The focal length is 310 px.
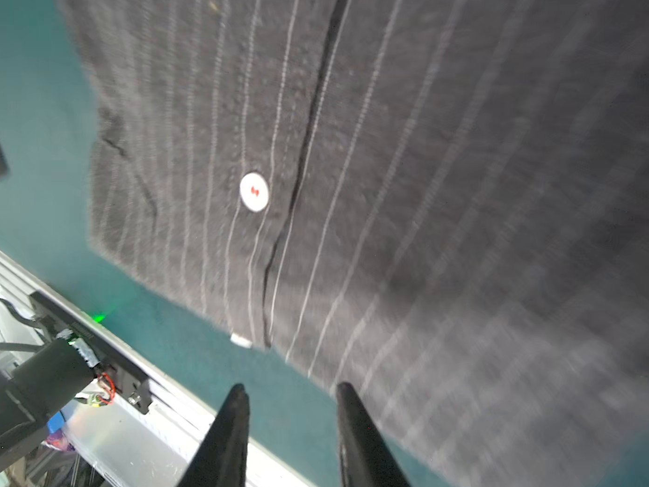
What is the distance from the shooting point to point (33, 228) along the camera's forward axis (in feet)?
0.94

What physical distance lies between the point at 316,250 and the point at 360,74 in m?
0.06

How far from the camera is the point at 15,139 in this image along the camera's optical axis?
229 mm

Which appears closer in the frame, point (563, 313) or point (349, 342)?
point (563, 313)

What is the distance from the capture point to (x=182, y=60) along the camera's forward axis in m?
0.10

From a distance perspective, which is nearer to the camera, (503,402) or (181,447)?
(503,402)

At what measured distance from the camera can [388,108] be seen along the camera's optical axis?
0.292 feet

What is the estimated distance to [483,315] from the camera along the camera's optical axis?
0.361 ft

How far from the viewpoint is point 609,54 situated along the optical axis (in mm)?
70

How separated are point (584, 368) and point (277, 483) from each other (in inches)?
11.20

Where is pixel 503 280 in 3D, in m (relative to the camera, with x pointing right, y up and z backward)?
(0.052, -0.010, -0.103)

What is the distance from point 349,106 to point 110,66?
11.1cm

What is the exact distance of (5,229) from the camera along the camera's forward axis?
0.32m

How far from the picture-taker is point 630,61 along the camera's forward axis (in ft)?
0.23

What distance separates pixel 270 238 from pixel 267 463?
0.25m

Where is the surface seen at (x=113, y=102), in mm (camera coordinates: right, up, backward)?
(-99, 62, -132)

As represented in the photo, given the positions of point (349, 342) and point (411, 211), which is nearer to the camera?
point (411, 211)

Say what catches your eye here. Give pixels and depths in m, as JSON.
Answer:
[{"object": "shirt", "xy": [458, 145], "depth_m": 0.088}]
